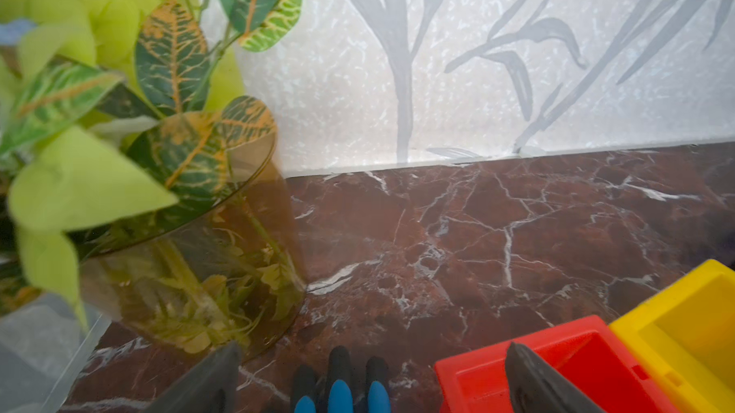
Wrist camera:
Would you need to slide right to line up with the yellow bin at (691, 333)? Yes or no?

yes

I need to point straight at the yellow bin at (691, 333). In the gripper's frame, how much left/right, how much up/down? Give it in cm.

right: 23.1 centimeters and down: 7.8 centimeters

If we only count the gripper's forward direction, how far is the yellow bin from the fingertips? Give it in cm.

approximately 7.3 centimeters

